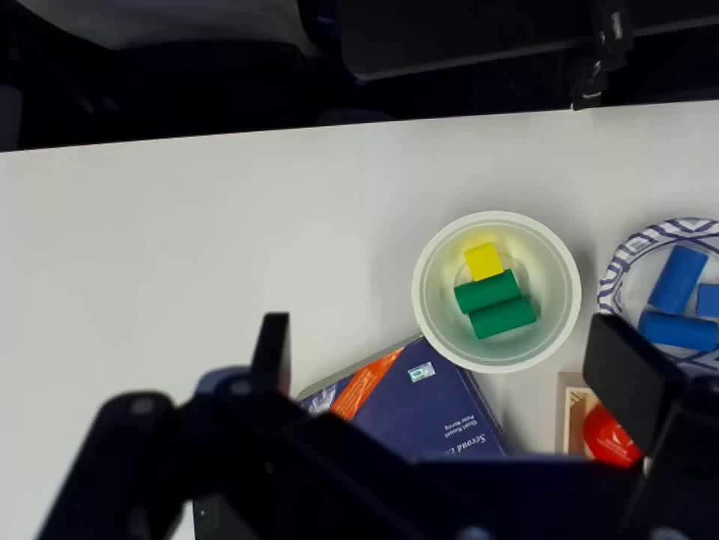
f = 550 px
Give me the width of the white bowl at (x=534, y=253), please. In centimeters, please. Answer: 15.5
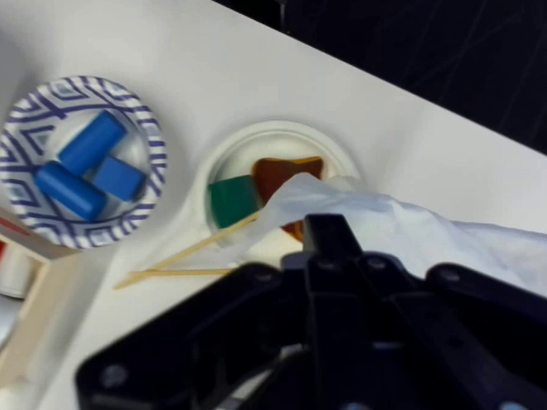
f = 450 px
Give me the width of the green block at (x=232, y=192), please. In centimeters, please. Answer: 4.0
